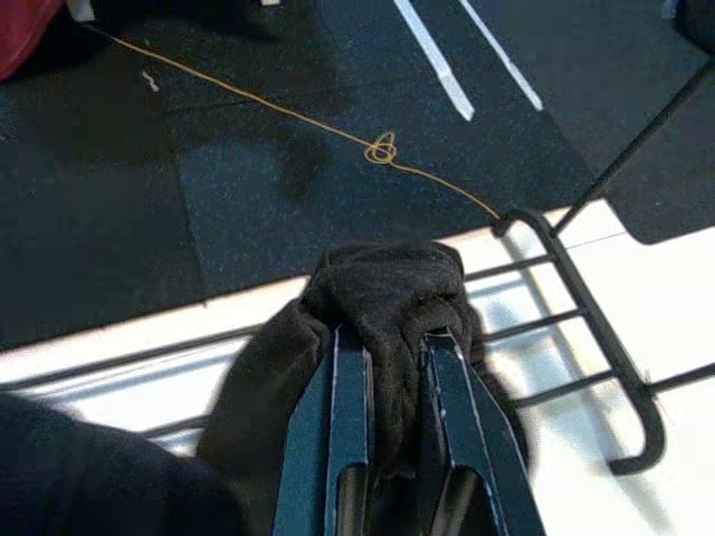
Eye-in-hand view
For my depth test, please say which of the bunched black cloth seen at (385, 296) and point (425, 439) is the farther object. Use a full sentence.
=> Of the bunched black cloth seen at (385, 296) and point (425, 439), the one farther from the camera is the bunched black cloth seen at (385, 296).
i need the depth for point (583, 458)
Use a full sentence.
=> The image puts point (583, 458) at a depth of 29.8 inches.
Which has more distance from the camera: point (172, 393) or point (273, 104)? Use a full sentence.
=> Looking at point (273, 104) and point (172, 393), the one further back is point (273, 104).
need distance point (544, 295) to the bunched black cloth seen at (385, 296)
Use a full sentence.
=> A string stretched from point (544, 295) to the bunched black cloth seen at (385, 296) would measure 34.5 inches.
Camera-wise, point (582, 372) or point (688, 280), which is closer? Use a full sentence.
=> Comparing how far point (582, 372) and point (688, 280) are from the camera, the nearer is point (582, 372).
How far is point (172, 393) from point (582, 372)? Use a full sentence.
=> The straight-line distance between point (172, 393) and point (582, 372) is 28.3 inches.
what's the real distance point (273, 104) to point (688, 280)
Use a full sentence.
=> Going straight from point (273, 104) to point (688, 280) covers 39.1 inches.
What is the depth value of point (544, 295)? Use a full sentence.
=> The scene depth at point (544, 295) is 35.4 inches.
